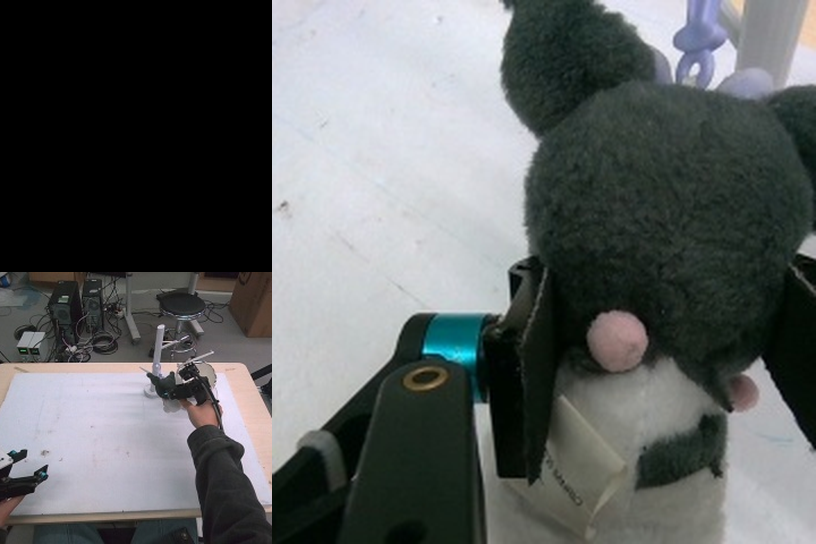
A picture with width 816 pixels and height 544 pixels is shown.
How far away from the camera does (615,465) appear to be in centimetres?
8.1

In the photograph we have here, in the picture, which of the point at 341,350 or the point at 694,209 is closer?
the point at 694,209

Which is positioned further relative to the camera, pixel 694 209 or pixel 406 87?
pixel 406 87

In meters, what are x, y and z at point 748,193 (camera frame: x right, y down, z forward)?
(0.033, -0.012, 0.075)

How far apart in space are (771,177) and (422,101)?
26.9cm

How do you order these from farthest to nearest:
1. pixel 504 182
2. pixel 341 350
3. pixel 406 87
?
pixel 406 87 → pixel 504 182 → pixel 341 350

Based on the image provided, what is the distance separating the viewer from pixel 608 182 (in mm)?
78

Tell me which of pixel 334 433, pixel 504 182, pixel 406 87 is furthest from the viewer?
pixel 406 87

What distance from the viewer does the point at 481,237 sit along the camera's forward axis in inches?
10.12

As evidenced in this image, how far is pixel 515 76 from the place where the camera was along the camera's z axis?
92 millimetres

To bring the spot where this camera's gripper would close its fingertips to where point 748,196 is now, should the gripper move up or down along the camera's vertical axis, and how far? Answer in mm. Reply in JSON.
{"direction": "up", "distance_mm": 18}

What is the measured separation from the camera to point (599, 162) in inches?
3.11

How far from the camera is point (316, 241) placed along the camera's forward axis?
27.8 cm

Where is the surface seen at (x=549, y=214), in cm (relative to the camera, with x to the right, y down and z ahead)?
(0.1, -1.0, 8.5)

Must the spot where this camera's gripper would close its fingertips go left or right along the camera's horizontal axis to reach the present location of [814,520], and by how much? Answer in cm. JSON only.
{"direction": "right", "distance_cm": 7.8}

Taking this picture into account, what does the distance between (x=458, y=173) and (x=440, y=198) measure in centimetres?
1.7

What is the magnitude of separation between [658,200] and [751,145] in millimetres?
18

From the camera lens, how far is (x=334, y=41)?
1.138 ft

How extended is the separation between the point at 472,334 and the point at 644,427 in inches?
1.29

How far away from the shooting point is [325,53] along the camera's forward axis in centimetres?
34.4

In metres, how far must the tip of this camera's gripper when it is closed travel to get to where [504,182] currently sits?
0.173

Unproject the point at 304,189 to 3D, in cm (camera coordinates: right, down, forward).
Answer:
(-13.2, -4.7, 29.6)

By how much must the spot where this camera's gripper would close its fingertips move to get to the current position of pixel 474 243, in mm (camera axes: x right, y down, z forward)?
(-58, -21, 146)

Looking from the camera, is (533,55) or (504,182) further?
(504,182)

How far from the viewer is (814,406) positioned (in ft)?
0.245

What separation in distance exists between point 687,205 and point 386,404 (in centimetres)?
5.1
